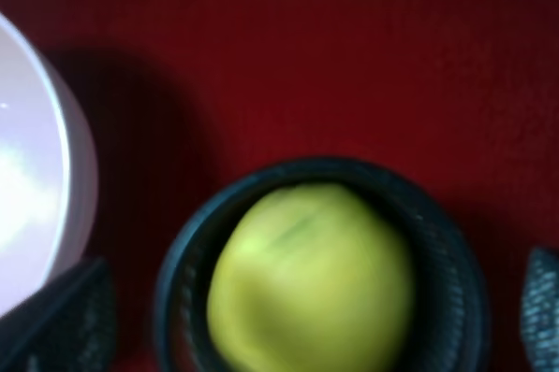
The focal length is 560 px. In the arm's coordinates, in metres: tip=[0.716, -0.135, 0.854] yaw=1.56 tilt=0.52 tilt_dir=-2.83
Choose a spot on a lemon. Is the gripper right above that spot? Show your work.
Lemon: at (311, 289)
Spot straight below the gripper: (331, 277)
Gap right in the image ≈ -0.006 m
Gap up in the image ≈ -0.003 m
Image right, in the arm's axes = (cos(yaw), sin(yaw)) = (cos(1.56), sin(1.56)) = (0.011, 1.000)
Image up, in the arm's axes = (-sin(yaw), cos(yaw)) = (-1.000, 0.011)
Move = gap right × image right + gap up × image up = -0.006 × (0.011, 1.000) + (-0.003) × (-1.000, 0.011) = (0.003, -0.006) m
Target = tip + move = (0.716, -0.135) + (0.003, -0.006) = (0.719, -0.141) m
Distance to move = √(0.003² + (-0.006)²) = 0.007 m
Lined up (within 0.02 m)? 0.007 < 0.02, so yes
